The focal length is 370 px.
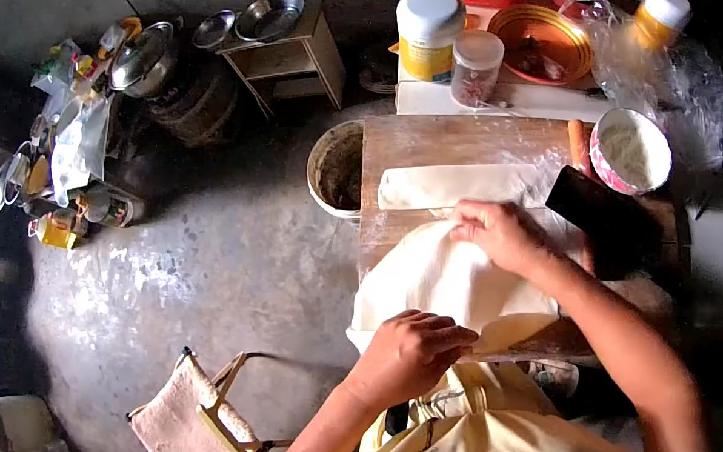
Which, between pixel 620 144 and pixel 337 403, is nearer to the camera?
pixel 337 403

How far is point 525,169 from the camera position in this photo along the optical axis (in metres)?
0.51

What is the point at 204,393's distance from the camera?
1.06m

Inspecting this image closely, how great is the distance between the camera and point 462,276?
47.0cm

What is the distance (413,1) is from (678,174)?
521 mm

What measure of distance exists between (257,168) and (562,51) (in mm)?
1397

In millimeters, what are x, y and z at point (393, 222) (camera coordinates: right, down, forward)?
(46, -4, 536)

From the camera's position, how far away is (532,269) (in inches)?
14.60

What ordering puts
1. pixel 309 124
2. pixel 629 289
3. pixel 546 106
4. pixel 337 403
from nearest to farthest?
pixel 337 403, pixel 629 289, pixel 546 106, pixel 309 124

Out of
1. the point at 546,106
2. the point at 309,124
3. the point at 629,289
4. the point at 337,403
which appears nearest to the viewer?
the point at 337,403

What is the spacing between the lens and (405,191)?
0.54 metres

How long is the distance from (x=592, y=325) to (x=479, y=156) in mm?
309

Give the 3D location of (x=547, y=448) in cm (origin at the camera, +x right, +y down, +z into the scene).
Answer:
(13.9, 17.1, 22.1)

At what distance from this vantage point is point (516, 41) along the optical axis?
57.7cm

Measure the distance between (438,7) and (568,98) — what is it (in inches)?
10.84

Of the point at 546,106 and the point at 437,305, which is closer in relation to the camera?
the point at 437,305

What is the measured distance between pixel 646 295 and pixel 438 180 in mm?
364

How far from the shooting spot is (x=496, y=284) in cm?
46.8

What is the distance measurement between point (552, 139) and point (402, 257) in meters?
0.31

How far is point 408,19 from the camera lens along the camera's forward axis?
48.5 centimetres

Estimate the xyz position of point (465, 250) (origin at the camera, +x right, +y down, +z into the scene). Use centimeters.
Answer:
(13.3, 3.1, 46.3)

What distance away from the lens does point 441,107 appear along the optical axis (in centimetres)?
58.9

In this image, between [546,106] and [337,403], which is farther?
[546,106]
